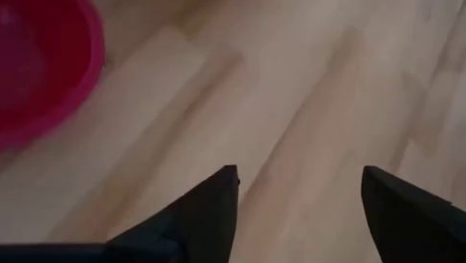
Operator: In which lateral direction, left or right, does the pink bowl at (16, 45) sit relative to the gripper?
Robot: left
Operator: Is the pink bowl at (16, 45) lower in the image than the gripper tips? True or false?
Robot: false
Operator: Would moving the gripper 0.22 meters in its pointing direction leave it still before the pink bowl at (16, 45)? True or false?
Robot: false
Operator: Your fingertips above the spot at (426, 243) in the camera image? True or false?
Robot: true
